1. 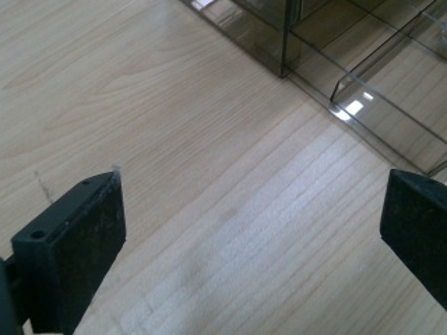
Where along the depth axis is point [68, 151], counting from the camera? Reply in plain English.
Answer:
About 18.6 cm from the camera.
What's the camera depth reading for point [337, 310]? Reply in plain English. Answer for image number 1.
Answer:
Somewhere near 13.6 cm.
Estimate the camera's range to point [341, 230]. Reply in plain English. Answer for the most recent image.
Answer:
Estimated at 15.0 cm.
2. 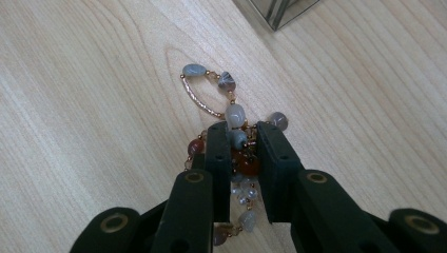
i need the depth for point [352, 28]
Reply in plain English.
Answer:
Point [352, 28] sits about 11.8 cm away.
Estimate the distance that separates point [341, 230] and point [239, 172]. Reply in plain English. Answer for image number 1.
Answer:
roughly 6.0 cm
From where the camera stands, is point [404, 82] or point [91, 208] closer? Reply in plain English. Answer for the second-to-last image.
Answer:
Point [91, 208] is closer.
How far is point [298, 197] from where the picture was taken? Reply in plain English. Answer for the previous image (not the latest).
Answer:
16.0 cm or so.
